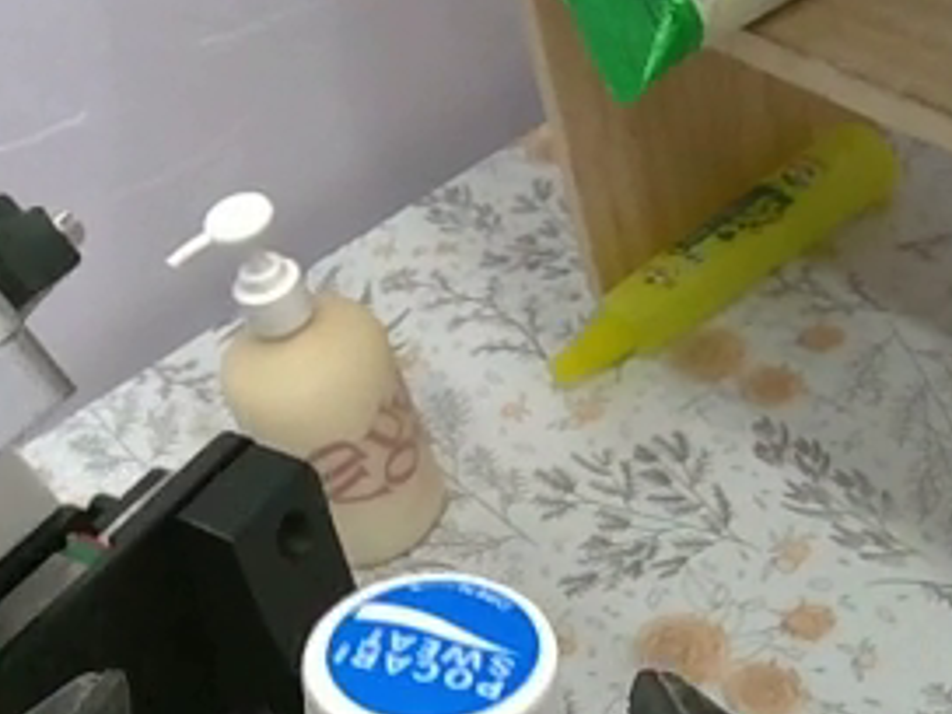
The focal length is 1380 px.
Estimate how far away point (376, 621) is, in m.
0.158
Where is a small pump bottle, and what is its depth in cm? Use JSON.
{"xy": [313, 383], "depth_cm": 58.8}
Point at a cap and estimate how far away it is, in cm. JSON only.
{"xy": [432, 673], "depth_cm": 15.1}
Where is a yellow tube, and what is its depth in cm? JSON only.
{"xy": [845, 180], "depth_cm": 70.3}
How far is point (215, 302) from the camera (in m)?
0.865
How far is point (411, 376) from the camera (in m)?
0.750
